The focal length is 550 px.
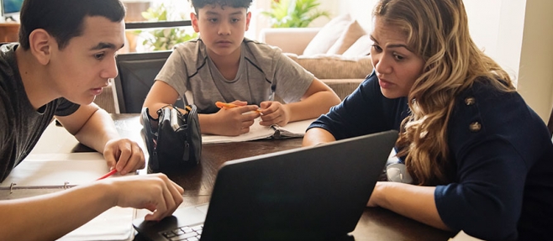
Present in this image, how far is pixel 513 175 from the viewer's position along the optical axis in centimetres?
96

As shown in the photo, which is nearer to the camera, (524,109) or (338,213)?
(338,213)

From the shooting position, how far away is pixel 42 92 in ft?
3.94

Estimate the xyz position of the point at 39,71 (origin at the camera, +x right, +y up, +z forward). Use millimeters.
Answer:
(-514, 105, 1178)

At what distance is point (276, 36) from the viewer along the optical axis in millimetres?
4926

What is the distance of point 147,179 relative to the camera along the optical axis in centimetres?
93

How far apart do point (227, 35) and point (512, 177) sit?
3.66 ft

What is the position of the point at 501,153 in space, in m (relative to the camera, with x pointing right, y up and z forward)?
(0.39, -0.06, 0.98)

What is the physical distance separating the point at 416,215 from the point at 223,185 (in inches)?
18.0

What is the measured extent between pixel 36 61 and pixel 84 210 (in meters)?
0.46

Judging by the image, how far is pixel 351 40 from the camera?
401cm

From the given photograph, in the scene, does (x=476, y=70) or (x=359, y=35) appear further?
(x=359, y=35)

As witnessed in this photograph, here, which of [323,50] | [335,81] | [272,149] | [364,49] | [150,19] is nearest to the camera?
[272,149]

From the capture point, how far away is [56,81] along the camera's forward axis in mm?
1185

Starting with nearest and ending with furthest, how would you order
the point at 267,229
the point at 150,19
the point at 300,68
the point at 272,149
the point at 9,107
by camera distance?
the point at 267,229, the point at 9,107, the point at 272,149, the point at 300,68, the point at 150,19

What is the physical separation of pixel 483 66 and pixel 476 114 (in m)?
0.16

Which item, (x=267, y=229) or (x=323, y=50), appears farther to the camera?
(x=323, y=50)

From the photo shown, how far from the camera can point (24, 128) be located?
47.3 inches

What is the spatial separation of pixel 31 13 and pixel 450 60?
34.4 inches

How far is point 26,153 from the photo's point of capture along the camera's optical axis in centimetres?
132

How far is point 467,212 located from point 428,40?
1.19 ft

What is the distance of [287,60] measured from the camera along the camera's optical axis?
6.52 ft

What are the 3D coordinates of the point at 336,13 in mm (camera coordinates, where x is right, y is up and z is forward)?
(610, 1094, 5618)
